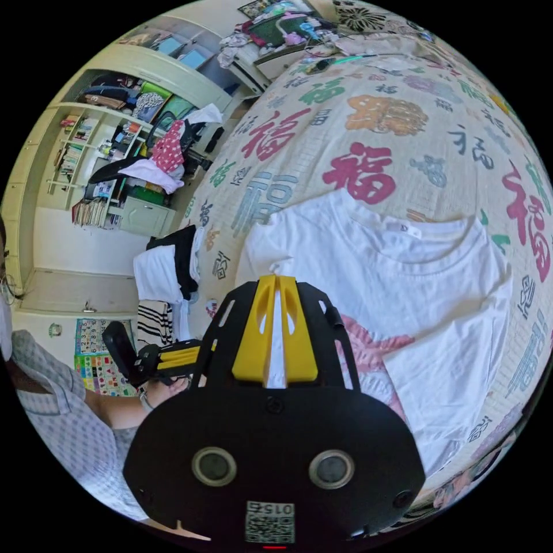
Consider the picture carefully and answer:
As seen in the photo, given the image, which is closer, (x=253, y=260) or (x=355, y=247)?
(x=355, y=247)

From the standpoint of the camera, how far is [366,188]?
0.622 ft

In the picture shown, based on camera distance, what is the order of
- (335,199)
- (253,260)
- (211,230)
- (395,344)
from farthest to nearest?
1. (211,230)
2. (253,260)
3. (335,199)
4. (395,344)

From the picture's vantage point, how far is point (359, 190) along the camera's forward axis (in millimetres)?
195

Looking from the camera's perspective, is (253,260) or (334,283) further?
(253,260)

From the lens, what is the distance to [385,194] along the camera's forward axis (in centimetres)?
17.5

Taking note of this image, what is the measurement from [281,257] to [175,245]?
0.934 feet

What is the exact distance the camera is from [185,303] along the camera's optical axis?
0.415 metres

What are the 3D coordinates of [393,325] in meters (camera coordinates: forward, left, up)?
(0.159, -0.136, -0.052)

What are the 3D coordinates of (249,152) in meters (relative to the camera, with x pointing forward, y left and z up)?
(0.345, 0.075, 0.341)

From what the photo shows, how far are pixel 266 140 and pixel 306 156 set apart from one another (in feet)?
0.561

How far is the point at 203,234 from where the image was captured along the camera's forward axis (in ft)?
1.285

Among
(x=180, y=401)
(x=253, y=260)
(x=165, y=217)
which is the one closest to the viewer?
(x=180, y=401)

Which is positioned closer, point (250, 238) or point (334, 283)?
point (334, 283)

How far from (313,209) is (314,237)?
0.145ft

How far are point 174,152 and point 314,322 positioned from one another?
2.931ft

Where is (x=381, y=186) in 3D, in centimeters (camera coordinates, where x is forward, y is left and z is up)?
(17.7, -14.6, 13.3)

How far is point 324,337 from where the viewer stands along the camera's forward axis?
0.073m

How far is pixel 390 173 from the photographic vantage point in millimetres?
168

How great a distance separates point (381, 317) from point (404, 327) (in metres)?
0.032

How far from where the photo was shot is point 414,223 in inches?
5.95

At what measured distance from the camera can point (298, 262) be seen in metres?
0.237

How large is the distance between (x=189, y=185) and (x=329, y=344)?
198.2cm
